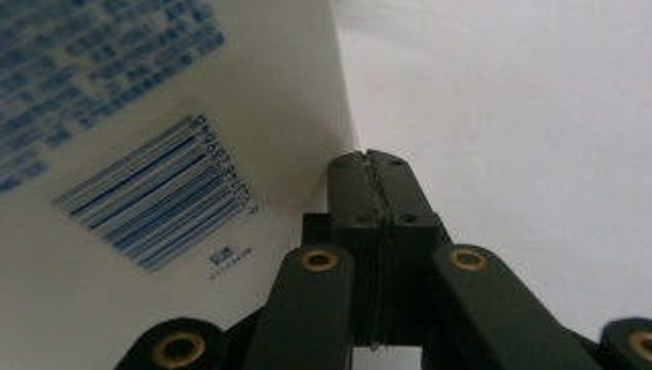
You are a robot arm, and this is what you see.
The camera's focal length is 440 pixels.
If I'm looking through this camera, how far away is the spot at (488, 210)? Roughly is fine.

13 centimeters, roughly.

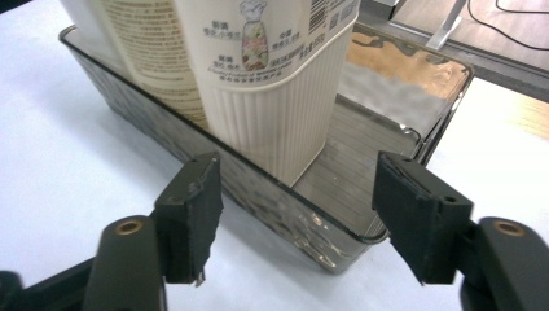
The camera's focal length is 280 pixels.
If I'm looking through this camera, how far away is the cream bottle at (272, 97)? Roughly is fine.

13 centimeters, roughly.

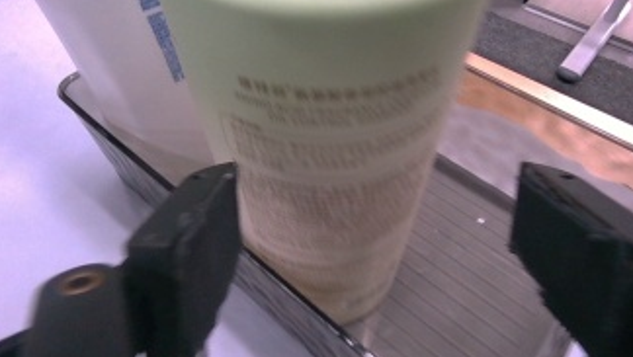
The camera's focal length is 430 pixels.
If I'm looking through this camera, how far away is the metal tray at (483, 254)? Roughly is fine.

24 centimeters, roughly.

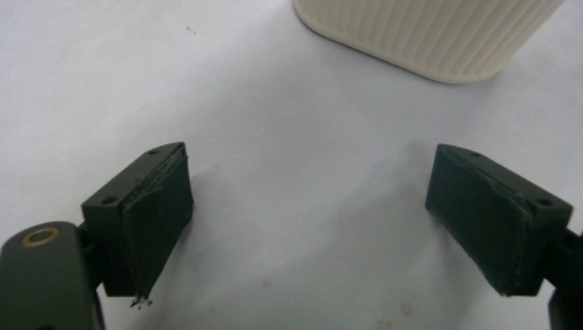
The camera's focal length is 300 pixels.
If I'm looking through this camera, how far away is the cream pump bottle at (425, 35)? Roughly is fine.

11 centimeters, roughly.

